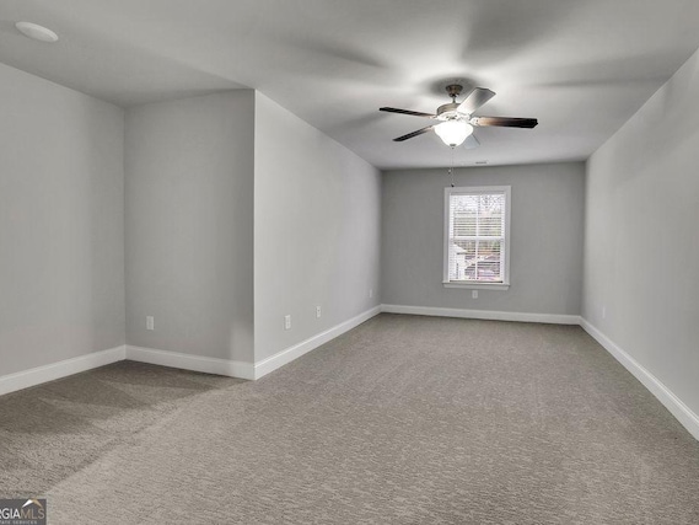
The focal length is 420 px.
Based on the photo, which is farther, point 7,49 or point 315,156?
point 315,156

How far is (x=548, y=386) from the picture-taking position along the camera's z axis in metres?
3.37

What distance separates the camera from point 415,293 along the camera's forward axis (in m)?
6.92

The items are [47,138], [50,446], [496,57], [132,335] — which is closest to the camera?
[50,446]

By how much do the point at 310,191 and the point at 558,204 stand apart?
3.91 metres

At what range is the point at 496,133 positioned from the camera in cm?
453

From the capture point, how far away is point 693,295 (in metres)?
2.57

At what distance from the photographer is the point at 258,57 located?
285cm

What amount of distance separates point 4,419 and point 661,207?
4.76 metres

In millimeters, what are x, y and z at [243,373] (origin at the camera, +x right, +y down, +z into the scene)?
(-887, 933, 3548)

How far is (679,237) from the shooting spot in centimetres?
278

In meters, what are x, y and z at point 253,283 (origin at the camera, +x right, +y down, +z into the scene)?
(-0.79, 0.17, 3.50)

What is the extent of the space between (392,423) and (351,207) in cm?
350

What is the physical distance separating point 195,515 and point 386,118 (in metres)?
3.55

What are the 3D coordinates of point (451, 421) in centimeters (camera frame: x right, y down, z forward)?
(66, 103, 269)

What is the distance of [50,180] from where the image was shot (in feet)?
11.2

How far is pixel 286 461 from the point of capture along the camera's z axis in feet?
7.15

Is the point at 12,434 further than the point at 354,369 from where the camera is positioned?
No

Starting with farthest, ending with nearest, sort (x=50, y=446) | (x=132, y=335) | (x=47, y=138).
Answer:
(x=132, y=335) → (x=47, y=138) → (x=50, y=446)

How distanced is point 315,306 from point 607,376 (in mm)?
2874

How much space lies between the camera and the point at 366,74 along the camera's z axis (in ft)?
10.0

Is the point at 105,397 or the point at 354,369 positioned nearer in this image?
the point at 105,397

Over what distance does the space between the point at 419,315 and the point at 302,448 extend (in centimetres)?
467
